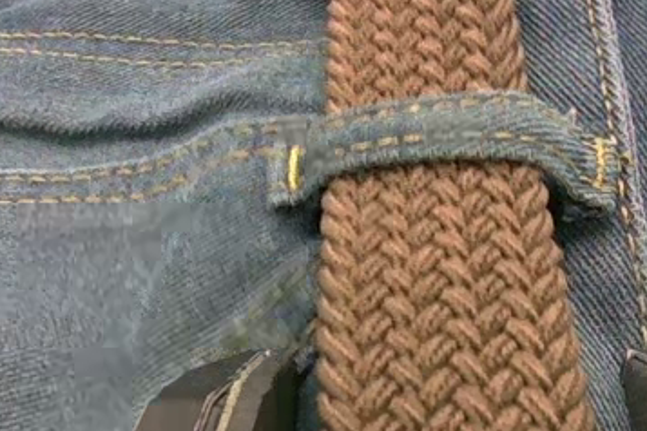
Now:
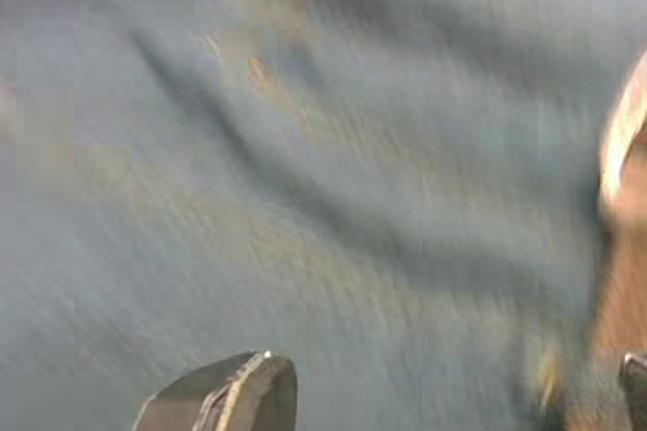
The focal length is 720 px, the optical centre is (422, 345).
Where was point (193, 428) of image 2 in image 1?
on the gripper
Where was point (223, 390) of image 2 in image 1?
on the gripper
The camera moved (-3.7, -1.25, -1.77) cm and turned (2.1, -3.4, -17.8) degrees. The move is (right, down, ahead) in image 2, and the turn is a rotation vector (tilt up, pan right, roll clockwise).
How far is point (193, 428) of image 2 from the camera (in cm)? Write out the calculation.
In image 1: it moves with the camera, so can't triangulate
Depth by eye ≈ 6.8 cm
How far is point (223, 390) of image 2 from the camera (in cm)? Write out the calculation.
In image 1: it moves with the camera, so can't triangulate
Depth by eye ≈ 7.4 cm
